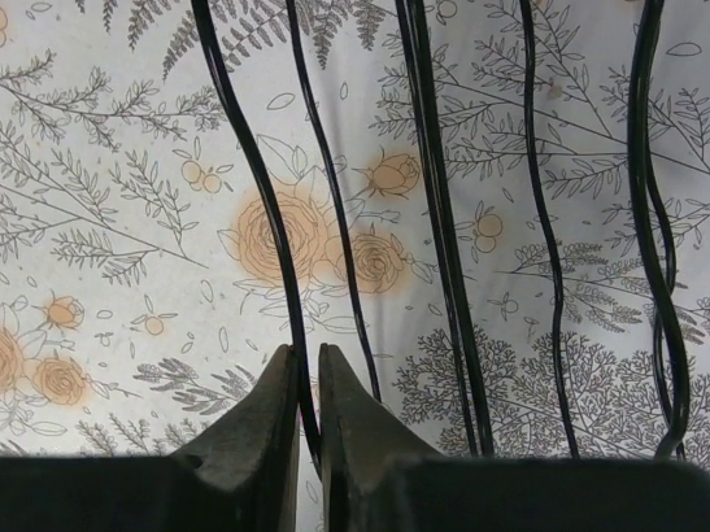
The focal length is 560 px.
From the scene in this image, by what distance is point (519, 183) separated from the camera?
0.765 feet

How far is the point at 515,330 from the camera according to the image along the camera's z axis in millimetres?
249

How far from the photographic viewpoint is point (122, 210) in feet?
0.819

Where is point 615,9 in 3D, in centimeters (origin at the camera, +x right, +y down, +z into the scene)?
(9.5, -9.3, 21.4)

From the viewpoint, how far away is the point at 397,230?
0.242 metres

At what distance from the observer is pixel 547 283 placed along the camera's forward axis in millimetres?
243

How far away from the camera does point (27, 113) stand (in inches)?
9.50

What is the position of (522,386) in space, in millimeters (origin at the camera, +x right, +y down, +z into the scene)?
(75, 54, 256)

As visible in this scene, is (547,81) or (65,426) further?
(65,426)

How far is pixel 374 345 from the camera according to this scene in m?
0.257

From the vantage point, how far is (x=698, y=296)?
239 millimetres

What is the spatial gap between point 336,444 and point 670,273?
204 millimetres

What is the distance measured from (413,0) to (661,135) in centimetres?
10.8

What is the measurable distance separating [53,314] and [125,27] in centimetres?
13.9

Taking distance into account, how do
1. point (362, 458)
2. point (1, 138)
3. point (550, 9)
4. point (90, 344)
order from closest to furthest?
point (362, 458)
point (550, 9)
point (1, 138)
point (90, 344)

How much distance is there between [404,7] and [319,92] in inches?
1.77

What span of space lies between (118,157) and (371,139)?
112 millimetres

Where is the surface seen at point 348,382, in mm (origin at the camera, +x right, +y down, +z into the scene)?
(-1, 23, 111)

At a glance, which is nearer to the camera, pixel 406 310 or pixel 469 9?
pixel 469 9

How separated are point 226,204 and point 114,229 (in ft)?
0.183

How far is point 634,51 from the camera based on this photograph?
0.218 metres

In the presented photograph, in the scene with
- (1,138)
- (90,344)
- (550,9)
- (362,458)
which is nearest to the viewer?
(362,458)

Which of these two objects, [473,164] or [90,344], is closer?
[473,164]
